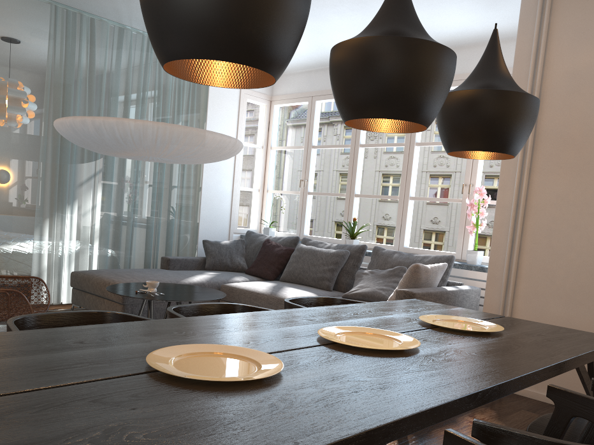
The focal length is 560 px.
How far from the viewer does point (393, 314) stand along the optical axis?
2.59 meters

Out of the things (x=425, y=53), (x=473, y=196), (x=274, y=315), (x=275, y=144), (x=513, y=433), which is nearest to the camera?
(x=513, y=433)

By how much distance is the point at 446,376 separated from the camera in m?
1.55

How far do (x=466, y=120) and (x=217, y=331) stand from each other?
4.17 feet

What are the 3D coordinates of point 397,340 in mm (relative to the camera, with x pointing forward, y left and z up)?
(1966, -355, -419)

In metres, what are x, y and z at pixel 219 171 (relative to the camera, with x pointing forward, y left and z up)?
(6.60, 0.90, 0.58)

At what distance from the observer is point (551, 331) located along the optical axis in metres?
2.48

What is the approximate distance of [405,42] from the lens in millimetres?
1706

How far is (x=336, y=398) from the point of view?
127cm

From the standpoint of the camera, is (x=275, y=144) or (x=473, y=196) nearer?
(x=473, y=196)

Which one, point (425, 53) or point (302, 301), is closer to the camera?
point (425, 53)

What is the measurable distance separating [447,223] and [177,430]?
207 ft

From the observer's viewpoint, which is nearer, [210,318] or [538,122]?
[210,318]

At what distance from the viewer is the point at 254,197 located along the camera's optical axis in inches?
1745

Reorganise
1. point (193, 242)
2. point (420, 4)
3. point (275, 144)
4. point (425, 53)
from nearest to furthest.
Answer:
point (425, 53) < point (420, 4) < point (193, 242) < point (275, 144)

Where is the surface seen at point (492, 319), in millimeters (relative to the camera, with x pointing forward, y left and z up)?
(2701, -945, -469)

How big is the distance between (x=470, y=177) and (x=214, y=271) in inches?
106

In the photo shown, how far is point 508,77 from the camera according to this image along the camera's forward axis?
2.33 m

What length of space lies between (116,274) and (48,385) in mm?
3982

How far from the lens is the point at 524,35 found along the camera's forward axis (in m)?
3.99

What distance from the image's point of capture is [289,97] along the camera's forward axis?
687 centimetres

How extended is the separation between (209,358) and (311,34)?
4.49 meters

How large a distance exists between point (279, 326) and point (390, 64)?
98 cm
